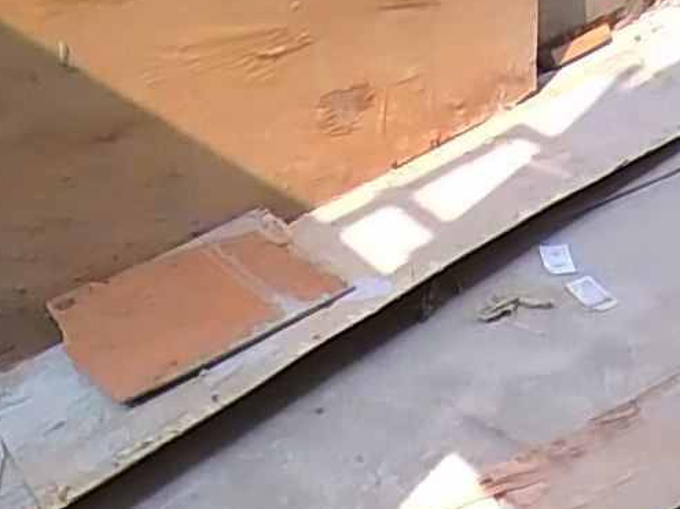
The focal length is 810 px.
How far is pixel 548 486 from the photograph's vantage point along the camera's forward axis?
123.8 cm

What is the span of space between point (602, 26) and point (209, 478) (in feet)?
5.586

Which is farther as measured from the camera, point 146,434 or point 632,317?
point 632,317

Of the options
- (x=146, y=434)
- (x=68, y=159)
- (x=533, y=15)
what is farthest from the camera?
(x=533, y=15)

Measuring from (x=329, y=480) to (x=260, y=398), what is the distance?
0.180m

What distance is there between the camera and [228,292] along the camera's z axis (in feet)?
4.761

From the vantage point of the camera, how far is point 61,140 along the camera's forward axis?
137.2 cm

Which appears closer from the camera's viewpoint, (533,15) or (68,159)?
(68,159)

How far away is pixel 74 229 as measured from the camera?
1.457 metres

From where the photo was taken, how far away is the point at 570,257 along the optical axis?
1.628 metres

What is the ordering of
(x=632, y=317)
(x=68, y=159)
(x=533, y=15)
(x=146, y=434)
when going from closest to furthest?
(x=146, y=434) → (x=68, y=159) → (x=632, y=317) → (x=533, y=15)

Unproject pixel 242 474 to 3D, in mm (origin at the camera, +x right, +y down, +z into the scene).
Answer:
(-161, 361, 1314)

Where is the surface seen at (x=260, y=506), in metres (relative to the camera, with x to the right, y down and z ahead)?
(-0.128, 0.404, 1.276)

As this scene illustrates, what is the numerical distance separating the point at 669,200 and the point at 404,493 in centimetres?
94.4

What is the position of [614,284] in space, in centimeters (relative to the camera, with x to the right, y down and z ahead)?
(53.6, 5.9, 159.1)

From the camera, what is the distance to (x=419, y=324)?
151.8cm

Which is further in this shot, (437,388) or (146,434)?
(437,388)

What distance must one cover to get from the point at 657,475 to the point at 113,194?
40.89 inches

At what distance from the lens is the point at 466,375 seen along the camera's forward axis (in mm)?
1438

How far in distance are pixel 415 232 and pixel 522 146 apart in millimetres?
419

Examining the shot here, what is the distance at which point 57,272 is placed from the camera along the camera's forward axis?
4.780 feet

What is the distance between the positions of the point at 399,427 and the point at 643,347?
46.9 cm

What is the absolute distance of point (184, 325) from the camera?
4.634 feet
